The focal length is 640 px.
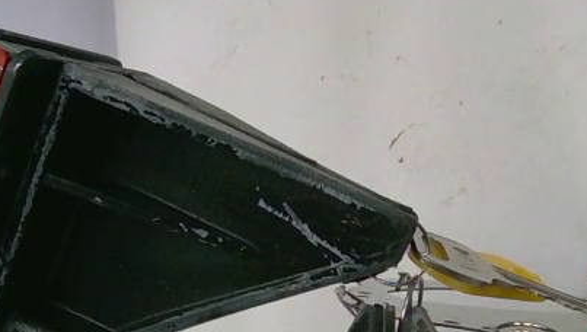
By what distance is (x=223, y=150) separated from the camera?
0.156 meters

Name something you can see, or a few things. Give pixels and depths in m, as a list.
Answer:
- yellow-tagged key (479,271): 0.161 m

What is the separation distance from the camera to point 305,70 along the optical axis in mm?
564

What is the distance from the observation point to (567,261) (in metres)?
0.319

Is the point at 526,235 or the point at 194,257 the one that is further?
the point at 526,235

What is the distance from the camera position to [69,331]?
169 millimetres

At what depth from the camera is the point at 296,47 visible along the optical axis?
57.9 cm

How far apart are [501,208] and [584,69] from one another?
92mm

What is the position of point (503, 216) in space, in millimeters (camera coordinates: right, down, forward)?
(125, 29, 363)

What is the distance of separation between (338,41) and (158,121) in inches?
15.36

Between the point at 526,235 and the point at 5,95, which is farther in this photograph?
the point at 526,235

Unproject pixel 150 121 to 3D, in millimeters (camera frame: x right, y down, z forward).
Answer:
(-32, -10, 155)

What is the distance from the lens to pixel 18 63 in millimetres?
145

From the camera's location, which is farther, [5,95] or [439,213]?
[439,213]

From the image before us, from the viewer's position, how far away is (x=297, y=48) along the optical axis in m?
0.576

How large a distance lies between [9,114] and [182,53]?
0.634 metres

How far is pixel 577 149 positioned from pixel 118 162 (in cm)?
25.5

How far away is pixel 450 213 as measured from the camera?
0.400 m
